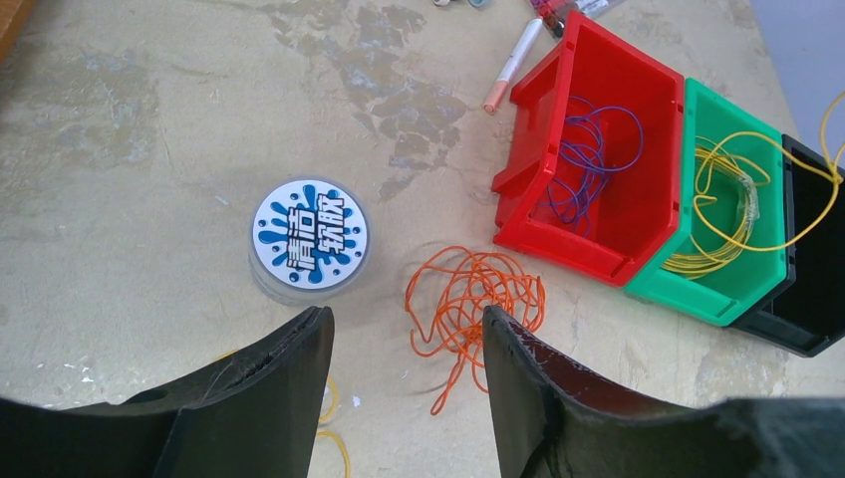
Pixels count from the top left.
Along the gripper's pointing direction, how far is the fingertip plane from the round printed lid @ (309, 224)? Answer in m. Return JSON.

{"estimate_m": 0.076}

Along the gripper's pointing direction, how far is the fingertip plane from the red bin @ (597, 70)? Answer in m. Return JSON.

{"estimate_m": 0.264}

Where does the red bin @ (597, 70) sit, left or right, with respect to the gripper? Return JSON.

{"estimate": "right"}

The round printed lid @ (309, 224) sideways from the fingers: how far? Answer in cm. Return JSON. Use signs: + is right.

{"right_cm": -5.5}

